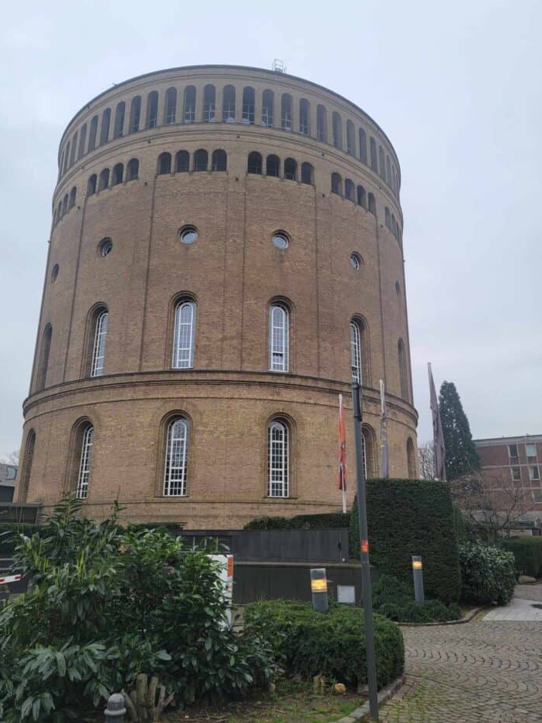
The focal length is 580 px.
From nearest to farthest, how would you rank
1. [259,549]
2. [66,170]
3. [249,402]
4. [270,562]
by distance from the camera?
1. [270,562]
2. [259,549]
3. [249,402]
4. [66,170]

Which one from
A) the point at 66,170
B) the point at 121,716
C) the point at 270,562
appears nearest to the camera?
the point at 121,716

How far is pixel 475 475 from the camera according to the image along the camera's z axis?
152 feet

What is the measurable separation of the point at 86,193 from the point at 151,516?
17308mm

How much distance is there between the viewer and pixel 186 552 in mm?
7206

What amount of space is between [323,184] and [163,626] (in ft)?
86.0

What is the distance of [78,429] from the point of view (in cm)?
2666

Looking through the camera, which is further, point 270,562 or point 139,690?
point 270,562

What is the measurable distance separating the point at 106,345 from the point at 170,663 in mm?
21661

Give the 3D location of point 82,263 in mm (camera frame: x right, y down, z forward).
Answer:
(-9470, -4902, 29184)

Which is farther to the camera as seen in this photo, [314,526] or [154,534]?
[314,526]

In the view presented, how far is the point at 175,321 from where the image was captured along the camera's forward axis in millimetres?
26465

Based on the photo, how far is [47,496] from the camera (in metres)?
26.6

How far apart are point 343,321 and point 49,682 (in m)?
23.7

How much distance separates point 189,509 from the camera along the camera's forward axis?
23503mm

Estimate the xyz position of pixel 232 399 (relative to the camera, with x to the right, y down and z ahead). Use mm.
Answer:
(-1628, 1625, 24840)

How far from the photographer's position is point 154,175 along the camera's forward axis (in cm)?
2836

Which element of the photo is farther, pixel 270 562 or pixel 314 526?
pixel 314 526

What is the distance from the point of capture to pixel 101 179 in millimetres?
30185

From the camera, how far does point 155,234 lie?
27362 mm

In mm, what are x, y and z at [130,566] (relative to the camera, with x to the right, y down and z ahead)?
(-1636, 2379, 6772)

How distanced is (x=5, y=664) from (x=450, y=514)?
12.2 metres

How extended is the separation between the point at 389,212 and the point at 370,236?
355 centimetres
